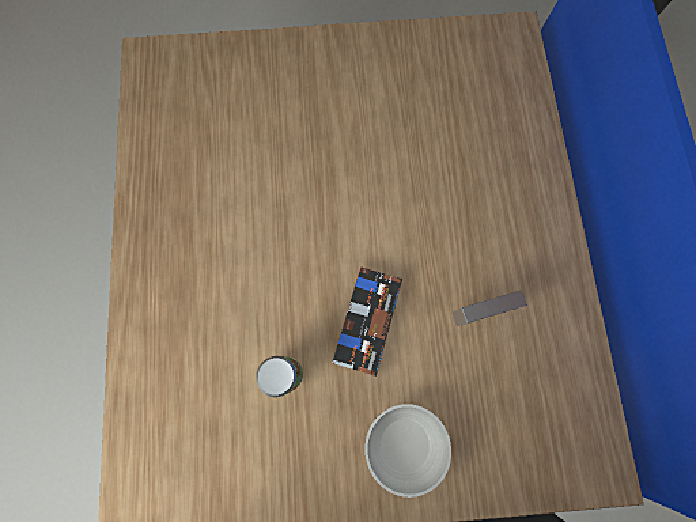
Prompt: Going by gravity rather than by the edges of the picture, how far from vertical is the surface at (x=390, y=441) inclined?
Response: 90°

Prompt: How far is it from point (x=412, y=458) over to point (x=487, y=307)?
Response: 30.6 cm

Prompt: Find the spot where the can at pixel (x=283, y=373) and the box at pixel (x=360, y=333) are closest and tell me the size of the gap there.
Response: 5.8 cm

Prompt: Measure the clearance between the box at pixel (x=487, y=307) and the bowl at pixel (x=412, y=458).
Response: 16.6 cm

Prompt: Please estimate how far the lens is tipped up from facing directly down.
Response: 13°

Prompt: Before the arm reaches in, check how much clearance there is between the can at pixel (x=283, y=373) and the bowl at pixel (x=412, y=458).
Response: 14.7 cm

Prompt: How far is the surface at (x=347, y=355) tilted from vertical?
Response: 90°

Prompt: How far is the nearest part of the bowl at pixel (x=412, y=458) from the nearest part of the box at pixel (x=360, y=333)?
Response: 6.0 cm

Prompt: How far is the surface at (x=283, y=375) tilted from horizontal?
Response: 0°

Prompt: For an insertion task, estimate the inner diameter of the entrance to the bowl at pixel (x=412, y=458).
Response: 14.1 cm

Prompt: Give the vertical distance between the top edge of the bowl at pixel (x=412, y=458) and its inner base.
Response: 4.1 cm

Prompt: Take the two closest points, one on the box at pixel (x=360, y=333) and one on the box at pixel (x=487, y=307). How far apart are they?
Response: 11.2 cm

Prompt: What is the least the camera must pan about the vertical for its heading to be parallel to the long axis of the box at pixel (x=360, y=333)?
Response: 16°

